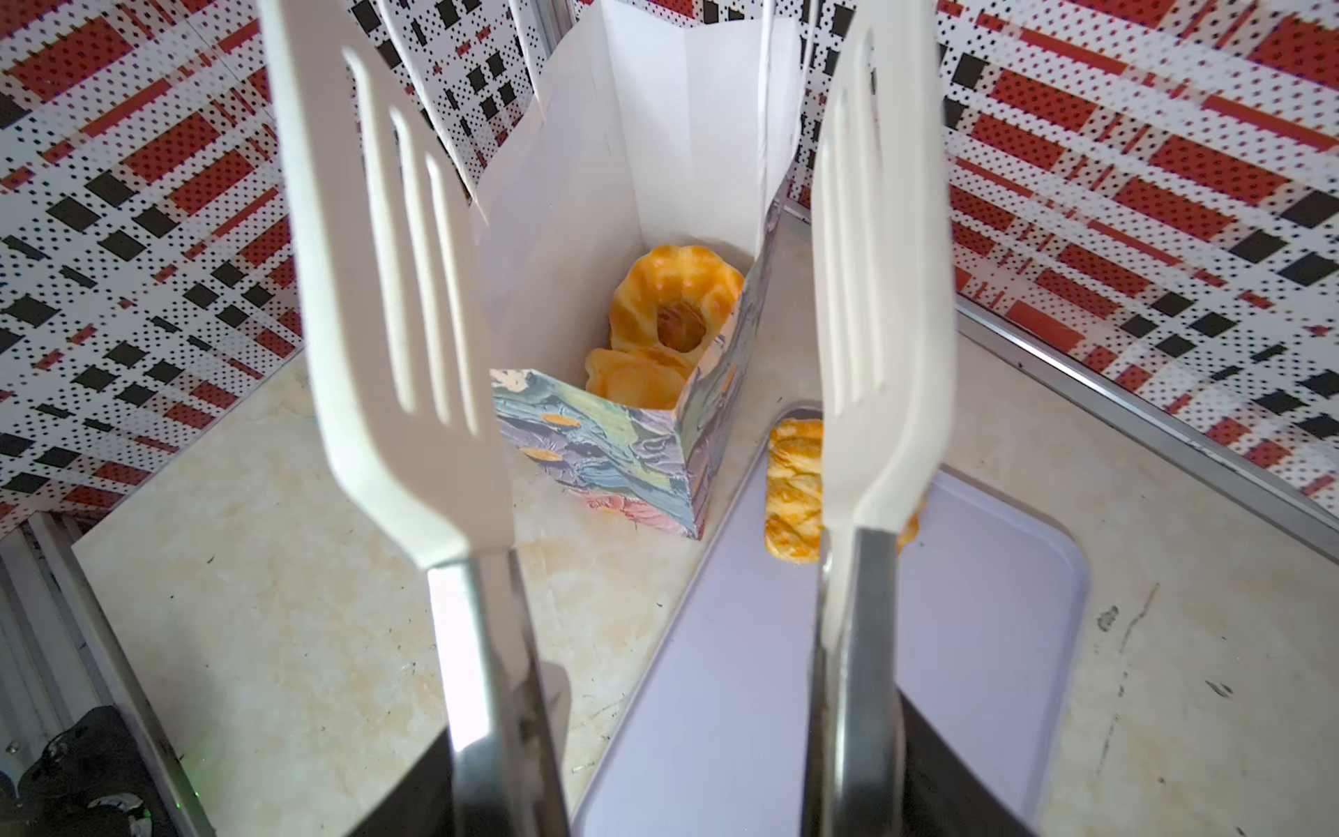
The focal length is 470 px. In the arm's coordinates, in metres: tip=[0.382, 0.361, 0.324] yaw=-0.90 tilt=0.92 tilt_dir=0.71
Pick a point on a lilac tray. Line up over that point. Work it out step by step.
Lilac tray: pixel (699, 771)
Going straight down, the gripper lands at: (695, 659)
Error right in the image ≈ 0.000 m
Error up in the image ≈ -0.069 m
Image right, in the arm's axes = (cos(yaw), sin(yaw)) = (cos(-0.90), sin(-0.90)) = (0.622, -0.783)
Image up, in the arm's axes = (-sin(yaw), cos(yaw)) = (0.783, 0.622)
Move = error right · image right + error up · image up = 0.000 · (0.622, -0.783) + (-0.069) · (0.783, 0.622) = (-0.054, -0.043) m
Goal = tip + move = (0.382, 0.361) + (-0.054, -0.043) = (0.328, 0.318) m
Distance to move = √((-0.054)² + (-0.043)²) = 0.069 m
Lined up before moving (within 0.02 m)? 0.069 ≥ 0.02, so no
